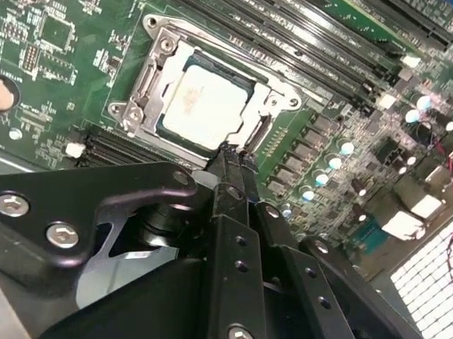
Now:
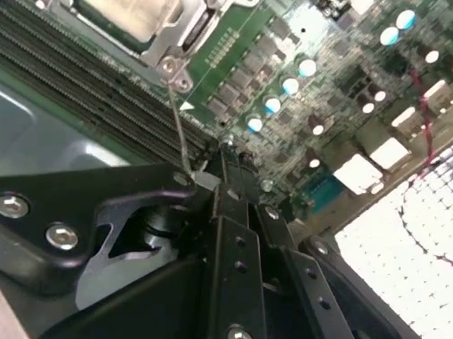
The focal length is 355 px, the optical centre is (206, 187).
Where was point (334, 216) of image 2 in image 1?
[386, 259]
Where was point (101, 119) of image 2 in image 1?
hidden
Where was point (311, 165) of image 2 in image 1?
[360, 219]
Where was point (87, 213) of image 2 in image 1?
on the gripper
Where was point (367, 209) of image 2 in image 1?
[415, 253]
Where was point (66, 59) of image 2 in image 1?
hidden
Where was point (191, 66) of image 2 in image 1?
hidden
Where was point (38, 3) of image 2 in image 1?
[129, 133]
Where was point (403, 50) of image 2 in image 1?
[425, 122]
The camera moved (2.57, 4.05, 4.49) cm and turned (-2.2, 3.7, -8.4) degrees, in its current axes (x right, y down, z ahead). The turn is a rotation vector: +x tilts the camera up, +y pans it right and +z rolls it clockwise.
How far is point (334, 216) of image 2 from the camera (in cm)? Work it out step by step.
In image 1: (386, 259)
Lens distortion: small
With the camera's turn undone = (386, 259) rotated by (2.2, -3.7, 8.4) degrees = (346, 266)
Shift in y = 266 - 216 = 50 px
Pixels from centre = 266 - 187 = 79 px
Depth = (focal length * move down - pixels from centre * move ahead) / shift = (355 * 4.05 - 79 * 4.49) / 50 = (1437.75 - 354.71) / 50 = 1083.04 / 50 = 21.7 cm
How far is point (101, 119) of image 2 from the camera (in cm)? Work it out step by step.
In image 1: hidden, so can't triangulate
Depth ≈ 20.9 cm
